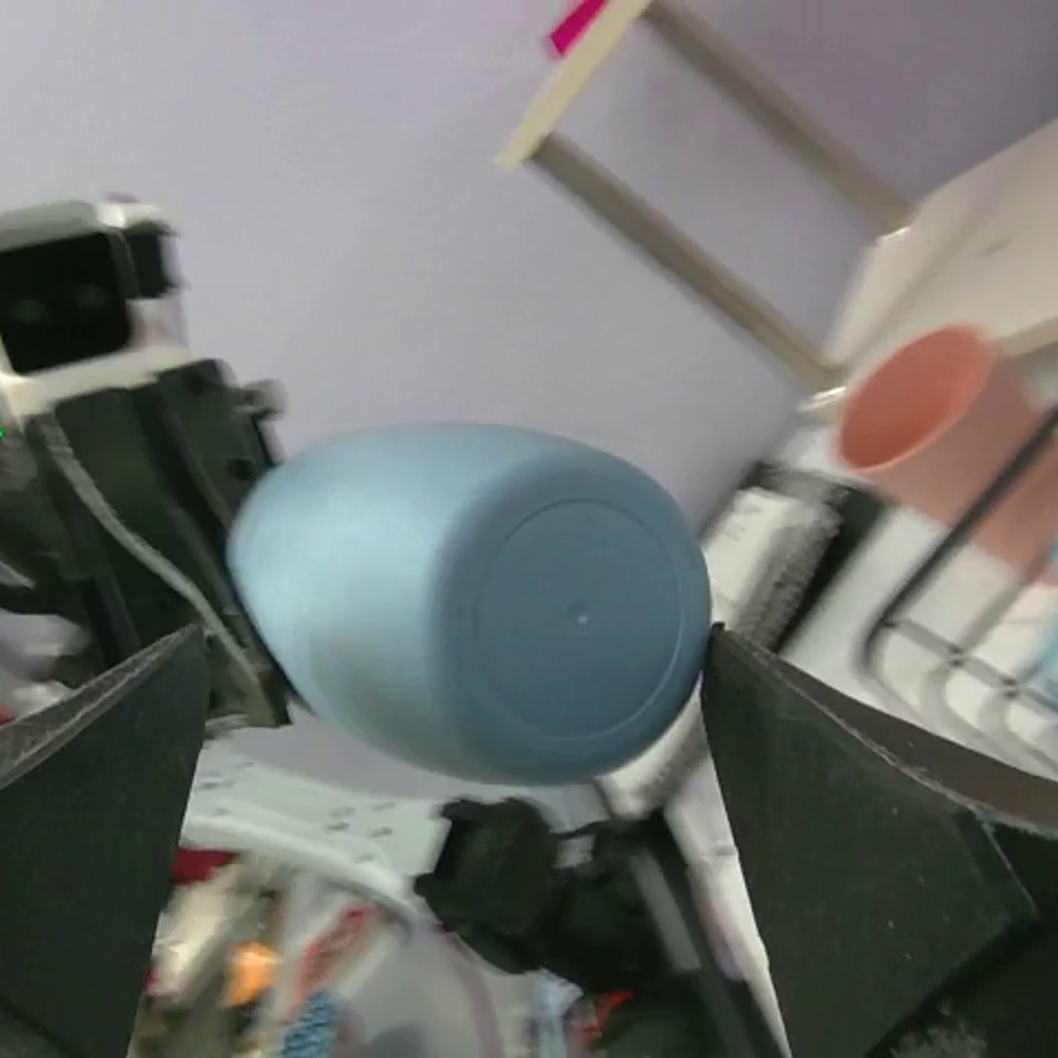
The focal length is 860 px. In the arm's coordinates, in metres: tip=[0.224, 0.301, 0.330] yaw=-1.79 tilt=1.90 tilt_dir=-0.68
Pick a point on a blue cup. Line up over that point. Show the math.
Blue cup: at (481, 596)
Going straight down, the gripper lands at: (454, 650)
Offset right in the image ≈ 0.017 m
Offset up in the image ≈ -0.021 m (as if seen from straight overhead; perspective puts the point's pixel above the landing spot)
Image right, in the arm's axes = (cos(yaw), sin(yaw)) = (cos(-1.79), sin(-1.79)) = (-0.217, -0.976)
Image up, in the arm's axes = (-sin(yaw), cos(yaw)) = (0.976, -0.217)
Move = offset right * image right + offset up * image up = 0.017 * (-0.217, -0.976) + (-0.021) * (0.976, -0.217) = (-0.024, -0.012) m
New position = tip + move = (0.224, 0.301) + (-0.024, -0.012) = (0.200, 0.289) m
Length of the move = sqrt((-0.024)^2 + (-0.012)^2) = 0.027 m
Lined up before the move (within 0.02 m)? 0.027 >= 0.02, so no
